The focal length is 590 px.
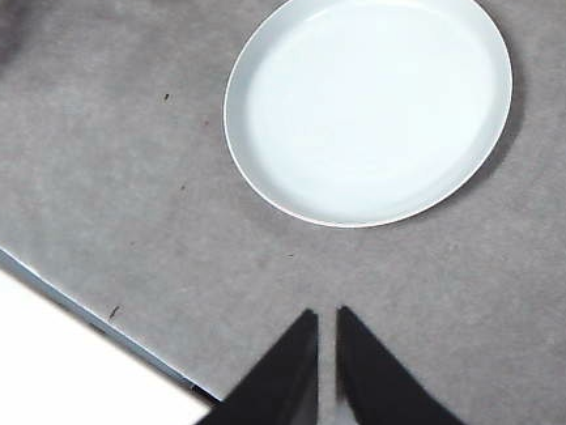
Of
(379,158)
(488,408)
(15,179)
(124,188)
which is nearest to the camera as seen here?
(488,408)

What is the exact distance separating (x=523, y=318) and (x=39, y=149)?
0.359 meters

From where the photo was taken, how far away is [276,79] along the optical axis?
0.409 meters

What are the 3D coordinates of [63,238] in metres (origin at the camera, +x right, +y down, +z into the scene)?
(-0.152, 0.018, 0.423)

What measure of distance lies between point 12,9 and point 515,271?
1.516ft

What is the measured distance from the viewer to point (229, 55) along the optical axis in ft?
1.423

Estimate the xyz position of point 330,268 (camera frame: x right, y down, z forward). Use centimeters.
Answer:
(2.8, 3.4, 35.6)

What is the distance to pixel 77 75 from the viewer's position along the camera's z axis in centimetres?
47.1

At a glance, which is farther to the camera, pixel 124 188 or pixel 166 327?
pixel 124 188

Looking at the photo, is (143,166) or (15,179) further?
(15,179)

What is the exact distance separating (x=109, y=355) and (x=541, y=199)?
278mm

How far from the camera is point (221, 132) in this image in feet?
1.354

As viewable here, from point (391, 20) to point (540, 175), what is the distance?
148mm

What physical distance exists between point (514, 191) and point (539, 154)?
27 millimetres

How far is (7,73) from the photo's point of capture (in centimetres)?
49.5

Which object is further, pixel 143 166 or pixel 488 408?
pixel 143 166

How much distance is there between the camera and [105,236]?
0.413 meters

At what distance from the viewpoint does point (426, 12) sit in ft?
1.274

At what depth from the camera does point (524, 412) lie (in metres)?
0.299

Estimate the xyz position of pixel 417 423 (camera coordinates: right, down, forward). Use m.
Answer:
(0.018, 0.028, 0.078)

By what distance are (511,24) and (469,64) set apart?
0.041 meters

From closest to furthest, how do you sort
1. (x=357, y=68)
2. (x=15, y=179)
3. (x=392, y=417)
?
(x=392, y=417) < (x=357, y=68) < (x=15, y=179)

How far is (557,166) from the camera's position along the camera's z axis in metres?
0.333
